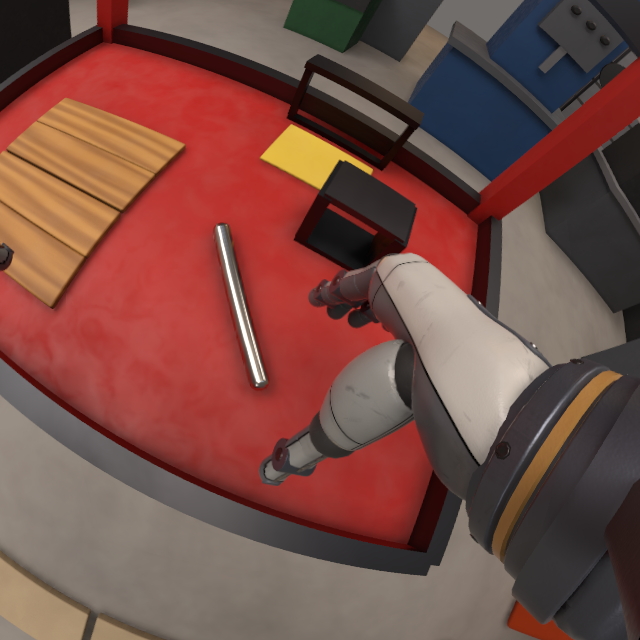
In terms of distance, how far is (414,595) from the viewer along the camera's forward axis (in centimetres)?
101.1

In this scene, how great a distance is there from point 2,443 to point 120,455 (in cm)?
108.6

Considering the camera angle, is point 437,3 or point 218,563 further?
point 437,3

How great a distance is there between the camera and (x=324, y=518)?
12.20 inches

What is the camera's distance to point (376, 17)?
209.2cm

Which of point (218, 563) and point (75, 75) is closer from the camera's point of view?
point (75, 75)

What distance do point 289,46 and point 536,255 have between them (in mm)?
2544

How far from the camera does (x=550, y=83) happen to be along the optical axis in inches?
54.09

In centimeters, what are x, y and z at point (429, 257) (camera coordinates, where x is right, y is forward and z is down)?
(17.2, 48.3, -9.8)

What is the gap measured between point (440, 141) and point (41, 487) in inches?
118.13

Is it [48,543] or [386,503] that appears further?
[48,543]

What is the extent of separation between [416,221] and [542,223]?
2693mm

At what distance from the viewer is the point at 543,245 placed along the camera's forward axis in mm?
2201

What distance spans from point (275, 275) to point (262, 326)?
0.066m

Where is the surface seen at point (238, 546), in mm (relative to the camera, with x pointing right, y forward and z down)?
(-277, 890, 771)

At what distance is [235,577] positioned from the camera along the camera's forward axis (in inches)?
33.19

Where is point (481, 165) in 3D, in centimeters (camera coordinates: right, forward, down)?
(125.0, 209.1, -119.5)

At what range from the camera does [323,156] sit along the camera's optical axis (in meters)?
0.466

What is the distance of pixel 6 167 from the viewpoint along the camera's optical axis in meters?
0.270

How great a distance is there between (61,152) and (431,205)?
60.6cm

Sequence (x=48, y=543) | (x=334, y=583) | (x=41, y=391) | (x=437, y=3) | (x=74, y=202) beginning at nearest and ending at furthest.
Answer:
(x=41, y=391), (x=74, y=202), (x=48, y=543), (x=334, y=583), (x=437, y=3)

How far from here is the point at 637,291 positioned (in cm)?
216.6

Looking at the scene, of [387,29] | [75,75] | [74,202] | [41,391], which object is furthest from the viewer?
[387,29]
